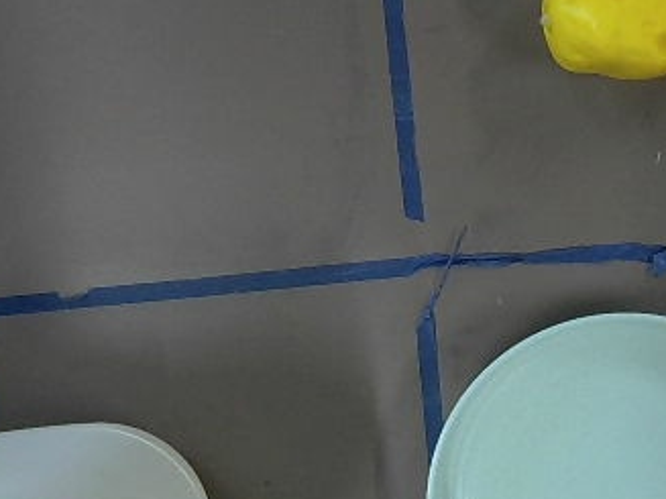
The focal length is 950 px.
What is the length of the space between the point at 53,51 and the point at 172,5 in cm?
6.5

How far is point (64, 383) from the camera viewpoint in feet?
1.69

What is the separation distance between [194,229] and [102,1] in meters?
0.12

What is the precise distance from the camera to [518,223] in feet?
1.61

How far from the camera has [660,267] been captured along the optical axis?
0.49 m

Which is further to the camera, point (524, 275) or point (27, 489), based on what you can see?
point (524, 275)

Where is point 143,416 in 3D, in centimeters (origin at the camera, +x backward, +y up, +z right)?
(-51.5, -9.0, -10.1)

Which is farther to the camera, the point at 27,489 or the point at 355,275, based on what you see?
the point at 355,275

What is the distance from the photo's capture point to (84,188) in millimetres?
504

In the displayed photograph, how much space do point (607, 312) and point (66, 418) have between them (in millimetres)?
294

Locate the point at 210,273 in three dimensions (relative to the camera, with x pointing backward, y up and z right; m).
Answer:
(-0.505, -0.013, -0.064)

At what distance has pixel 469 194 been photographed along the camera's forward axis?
0.49 metres

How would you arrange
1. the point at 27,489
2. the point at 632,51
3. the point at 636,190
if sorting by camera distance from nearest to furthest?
the point at 27,489 < the point at 632,51 < the point at 636,190

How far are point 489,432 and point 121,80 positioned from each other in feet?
0.87

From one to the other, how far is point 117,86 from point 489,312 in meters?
0.23

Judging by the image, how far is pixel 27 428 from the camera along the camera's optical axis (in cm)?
49.0

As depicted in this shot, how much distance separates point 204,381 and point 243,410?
0.084 feet

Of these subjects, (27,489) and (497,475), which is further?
(497,475)

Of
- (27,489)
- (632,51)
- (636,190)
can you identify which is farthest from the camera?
(636,190)

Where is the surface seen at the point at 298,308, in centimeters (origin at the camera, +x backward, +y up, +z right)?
(-50.3, -3.1, -1.8)

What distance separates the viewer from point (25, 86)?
1.645ft

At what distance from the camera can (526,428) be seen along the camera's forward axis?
49.0 cm

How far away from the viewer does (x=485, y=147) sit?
1.599ft
